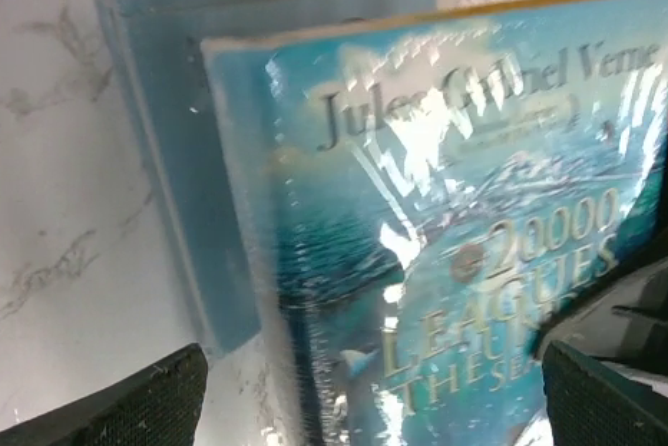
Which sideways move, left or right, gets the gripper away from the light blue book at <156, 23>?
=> Right
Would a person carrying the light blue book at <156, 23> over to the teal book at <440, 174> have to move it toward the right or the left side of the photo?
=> Right
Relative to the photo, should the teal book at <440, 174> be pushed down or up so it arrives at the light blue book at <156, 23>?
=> Up
